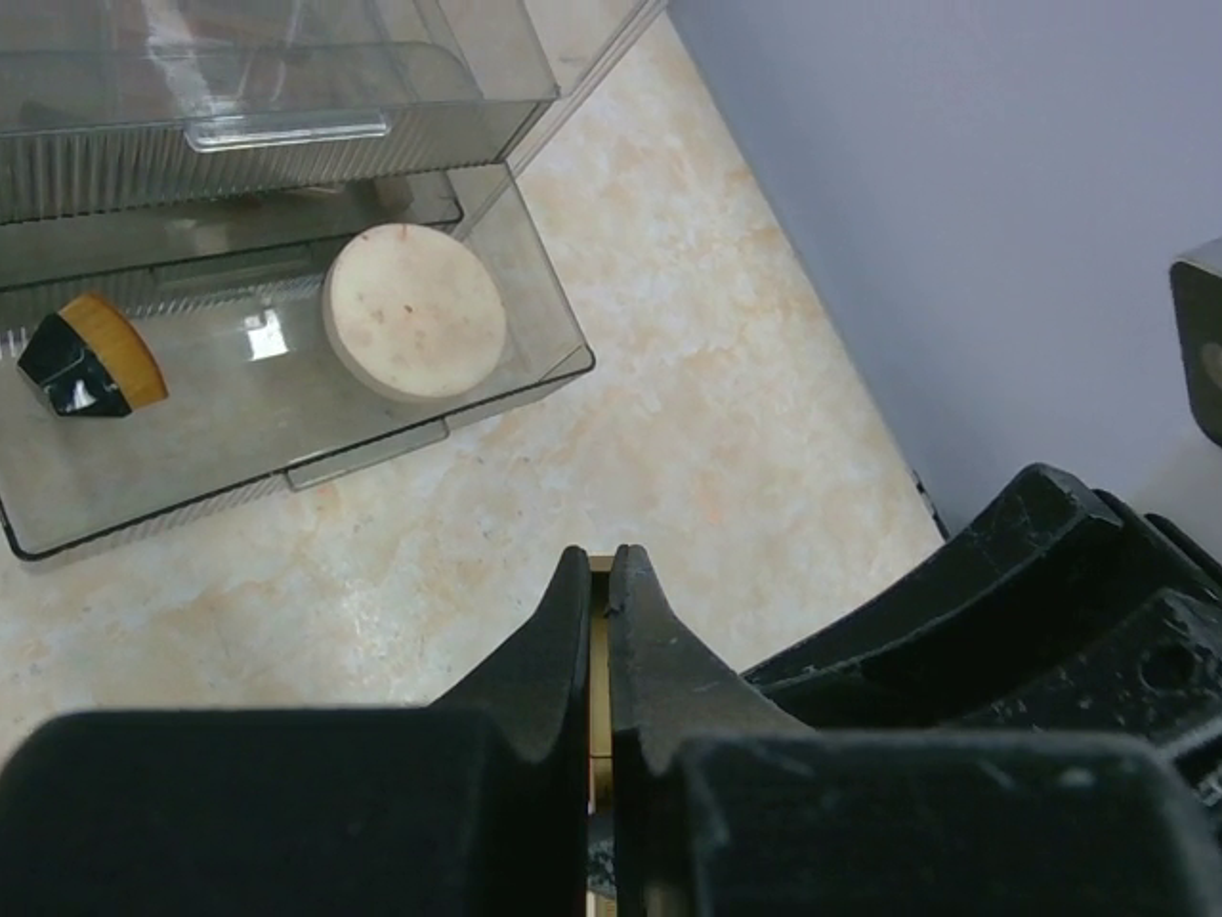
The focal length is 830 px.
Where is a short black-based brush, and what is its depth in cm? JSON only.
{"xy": [90, 365], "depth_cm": 29.5}
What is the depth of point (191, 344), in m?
0.395
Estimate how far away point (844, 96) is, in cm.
65.3
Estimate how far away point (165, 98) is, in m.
0.260
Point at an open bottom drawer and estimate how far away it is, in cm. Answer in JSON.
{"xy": [298, 469], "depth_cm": 30.8}
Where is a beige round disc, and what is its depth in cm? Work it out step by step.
Pixel: (415, 312)
Edge pixels: (325, 313), (505, 313)
Apparent size = 505 - 325 = 180 px
Actual size ≈ 8.7 cm
Depth = focal length · actual size / apparent size = 830 · 8.7 / 180 = 40.1 cm
